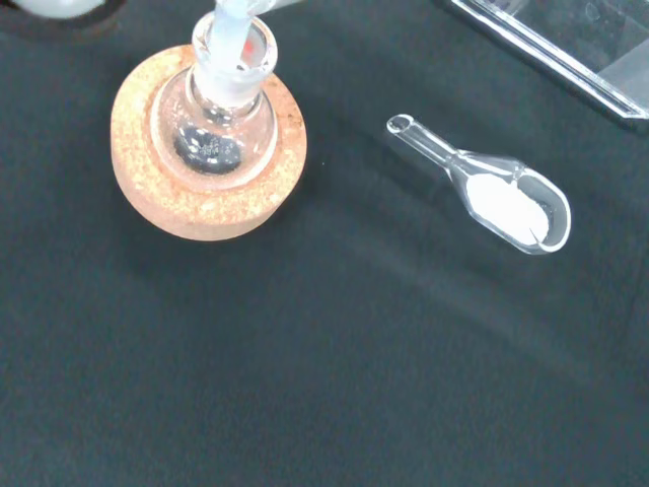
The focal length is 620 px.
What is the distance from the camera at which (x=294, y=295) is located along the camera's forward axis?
279 mm

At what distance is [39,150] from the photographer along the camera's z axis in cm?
25.8

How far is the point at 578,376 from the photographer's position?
1.042 ft

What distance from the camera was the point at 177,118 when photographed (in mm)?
242

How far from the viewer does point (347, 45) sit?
32.0cm

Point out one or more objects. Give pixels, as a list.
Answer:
- thick tan ring (138, 175)

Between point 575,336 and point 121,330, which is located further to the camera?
point 575,336

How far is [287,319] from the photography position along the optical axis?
275 millimetres

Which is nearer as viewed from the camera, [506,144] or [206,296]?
[206,296]

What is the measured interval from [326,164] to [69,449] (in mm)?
164

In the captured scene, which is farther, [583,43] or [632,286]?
[583,43]

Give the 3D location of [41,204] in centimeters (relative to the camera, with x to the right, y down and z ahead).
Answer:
(-11.6, -1.6, 25.3)

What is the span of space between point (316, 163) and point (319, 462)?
0.14m

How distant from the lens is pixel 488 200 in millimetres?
312

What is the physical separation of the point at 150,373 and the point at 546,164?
9.18 inches

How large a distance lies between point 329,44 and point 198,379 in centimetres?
17.7

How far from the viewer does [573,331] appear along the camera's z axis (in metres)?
0.32

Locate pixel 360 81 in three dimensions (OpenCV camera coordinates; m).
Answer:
(0.017, -0.083, 0.317)
